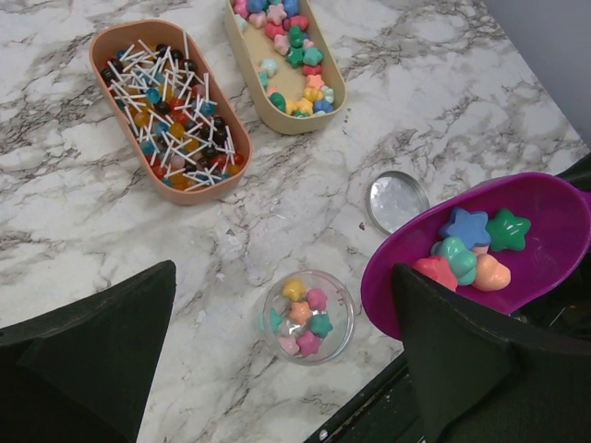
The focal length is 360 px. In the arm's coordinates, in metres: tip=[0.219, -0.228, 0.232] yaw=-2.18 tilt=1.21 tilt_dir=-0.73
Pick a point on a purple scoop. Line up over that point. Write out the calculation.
Purple scoop: pixel (540, 197)
Going straight down, the gripper lands at: (224, 313)
Gap right in the picture: about 0.125 m
Gap up in the picture: about 0.039 m
Picture right, in the arm's axes = (cos(yaw), sin(yaw)) = (cos(-2.18), sin(-2.18)) = (-0.572, -0.820)
Picture up, in the arm's axes = (-sin(yaw), cos(yaw)) = (0.820, -0.572)
Move = gap right * picture right + gap up * picture up = 0.125 * (-0.572, -0.820) + 0.039 * (0.820, -0.572) = (-0.040, -0.125) m
Goal = tip + move = (0.219, -0.228) + (-0.040, -0.125) = (0.179, -0.353) m
Length of the move = sqrt((-0.040)^2 + (-0.125)^2) = 0.131 m
Lined up before the move (within 0.02 m)? 0.131 >= 0.02, so no
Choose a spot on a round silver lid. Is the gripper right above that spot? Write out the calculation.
Round silver lid: pixel (397, 197)
Going straight down, the gripper lands at: (224, 313)
Gap right in the picture: about 0.204 m
Gap up in the picture: about 0.145 m
Picture right, in the arm's axes = (cos(yaw), sin(yaw)) = (cos(-2.18), sin(-2.18)) = (-0.572, -0.820)
Picture up, in the arm's axes = (-sin(yaw), cos(yaw)) = (0.820, -0.572)
Move = gap right * picture right + gap up * picture up = 0.204 * (-0.572, -0.820) + 0.145 * (0.820, -0.572) = (0.002, -0.250) m
Goal = tip + move = (0.219, -0.228) + (0.002, -0.250) = (0.221, -0.478) m
Length of the move = sqrt(0.002^2 + (-0.250)^2) = 0.250 m
Lined up (within 0.02 m)? 0.250 >= 0.02, so no
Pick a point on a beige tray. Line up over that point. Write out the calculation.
Beige tray: pixel (255, 43)
Going straight down, the gripper lands at: (224, 313)
Gap right in the picture: about 0.015 m
Gap up in the picture: about 0.320 m
Picture right, in the arm's axes = (cos(yaw), sin(yaw)) = (cos(-2.18), sin(-2.18)) = (-0.572, -0.820)
Picture up, in the arm's axes = (-sin(yaw), cos(yaw)) = (0.820, -0.572)
Move = gap right * picture right + gap up * picture up = 0.015 * (-0.572, -0.820) + 0.320 * (0.820, -0.572) = (0.254, -0.195) m
Goal = tip + move = (0.219, -0.228) + (0.254, -0.195) = (0.473, -0.423) m
Length of the move = sqrt(0.254^2 + (-0.195)^2) = 0.320 m
Lined up before the move (within 0.02 m)? 0.320 >= 0.02, so no
